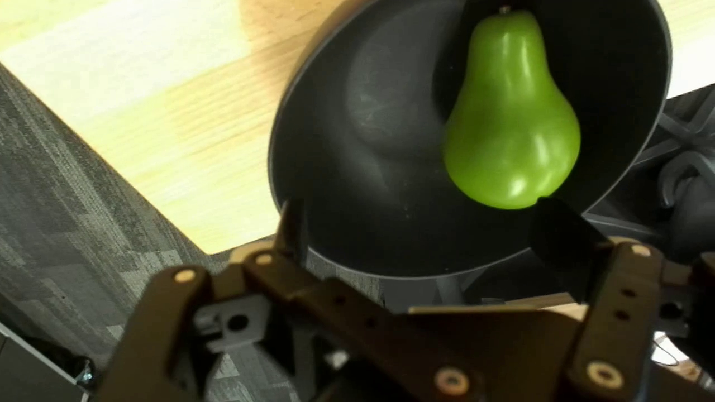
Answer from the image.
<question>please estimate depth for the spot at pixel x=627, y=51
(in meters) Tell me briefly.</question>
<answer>Somewhere near 0.172 m.</answer>
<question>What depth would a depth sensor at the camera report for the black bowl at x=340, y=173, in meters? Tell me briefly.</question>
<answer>Its depth is about 0.225 m.</answer>
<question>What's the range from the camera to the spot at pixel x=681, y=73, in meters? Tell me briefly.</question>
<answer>It's 0.231 m away.</answer>
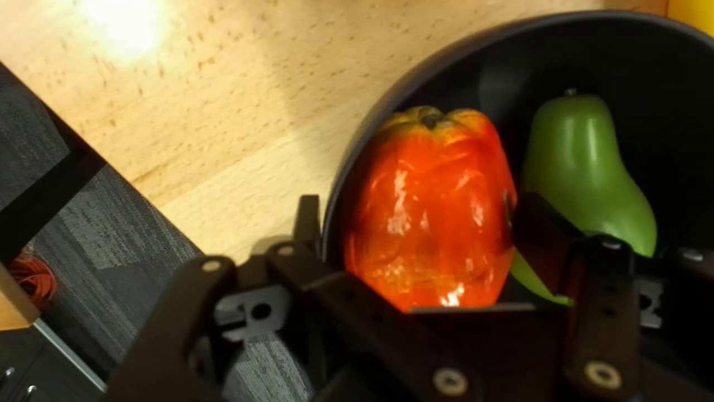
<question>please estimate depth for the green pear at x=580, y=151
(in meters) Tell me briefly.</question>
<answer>Somewhere near 0.162 m.</answer>
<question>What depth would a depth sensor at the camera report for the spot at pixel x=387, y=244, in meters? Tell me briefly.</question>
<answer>Its depth is about 0.144 m.</answer>
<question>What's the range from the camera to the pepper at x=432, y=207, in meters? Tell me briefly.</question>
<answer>It's 0.143 m away.</answer>
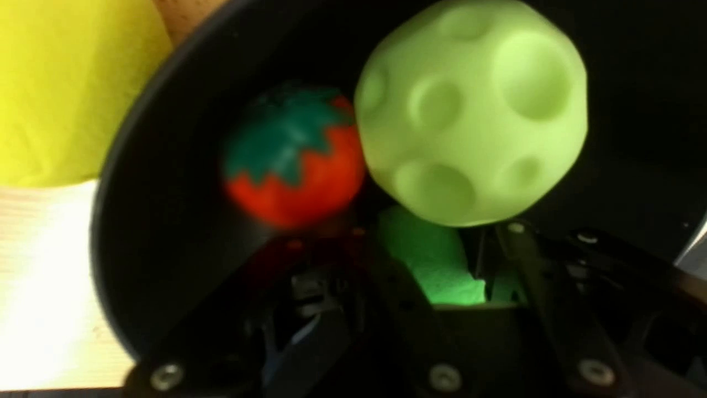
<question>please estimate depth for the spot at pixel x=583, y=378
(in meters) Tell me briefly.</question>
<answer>Somewhere near 0.068 m.</answer>
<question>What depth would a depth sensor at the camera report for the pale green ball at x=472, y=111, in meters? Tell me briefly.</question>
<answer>Its depth is about 0.096 m.</answer>
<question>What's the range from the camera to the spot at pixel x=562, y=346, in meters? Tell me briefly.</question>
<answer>It's 0.075 m away.</answer>
